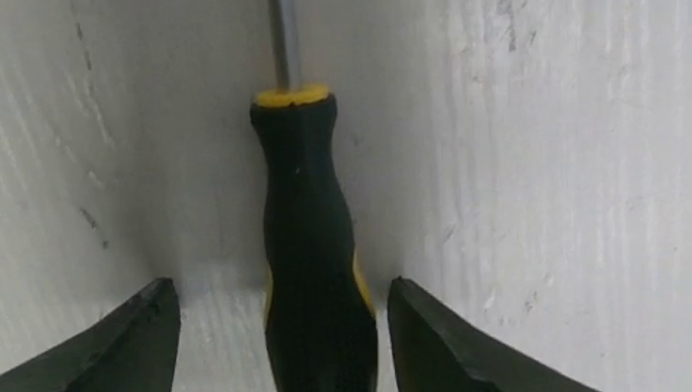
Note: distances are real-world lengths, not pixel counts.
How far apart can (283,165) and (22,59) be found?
59 millimetres

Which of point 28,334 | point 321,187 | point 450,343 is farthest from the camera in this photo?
point 28,334

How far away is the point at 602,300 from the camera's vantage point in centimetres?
15.9

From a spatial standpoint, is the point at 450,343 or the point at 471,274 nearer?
the point at 450,343

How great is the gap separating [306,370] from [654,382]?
96 mm

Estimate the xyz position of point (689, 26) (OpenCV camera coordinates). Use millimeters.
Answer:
(69, -34, 135)

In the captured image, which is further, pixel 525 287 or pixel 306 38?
pixel 525 287

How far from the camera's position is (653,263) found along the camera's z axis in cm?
15.6

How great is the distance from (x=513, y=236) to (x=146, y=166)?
0.281 feet

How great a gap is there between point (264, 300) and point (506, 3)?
0.263 feet

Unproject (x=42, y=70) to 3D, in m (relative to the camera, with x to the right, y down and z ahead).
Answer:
(-0.064, -0.026, 0.127)

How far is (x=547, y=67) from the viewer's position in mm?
136

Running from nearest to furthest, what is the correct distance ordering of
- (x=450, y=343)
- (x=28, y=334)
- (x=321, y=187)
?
(x=450, y=343), (x=321, y=187), (x=28, y=334)

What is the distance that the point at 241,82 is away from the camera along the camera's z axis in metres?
0.13

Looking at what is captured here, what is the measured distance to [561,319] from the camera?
0.526 ft

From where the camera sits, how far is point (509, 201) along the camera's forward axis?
14.7 cm

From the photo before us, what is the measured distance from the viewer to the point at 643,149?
0.14 m

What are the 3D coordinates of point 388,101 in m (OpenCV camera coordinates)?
(0.009, -0.020, 0.136)

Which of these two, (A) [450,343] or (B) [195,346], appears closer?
(A) [450,343]

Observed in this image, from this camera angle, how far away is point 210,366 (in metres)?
0.16

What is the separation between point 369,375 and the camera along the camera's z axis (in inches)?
5.51

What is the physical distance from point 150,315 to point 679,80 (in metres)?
0.12

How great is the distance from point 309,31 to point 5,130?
6.9 centimetres
